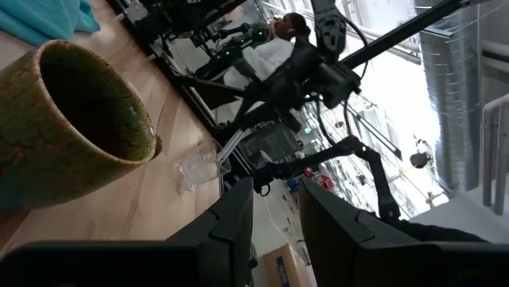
Is the Euclidean distance from the gripper fingertips to the mug at most 60 millimeters? Reply YES or NO. NO
Is the blue cloth located at (40, 21) located right or left of the gripper in the camera view? left
In the image, which vertical direction moves the gripper toward the blue cloth located at (40, 21)? up
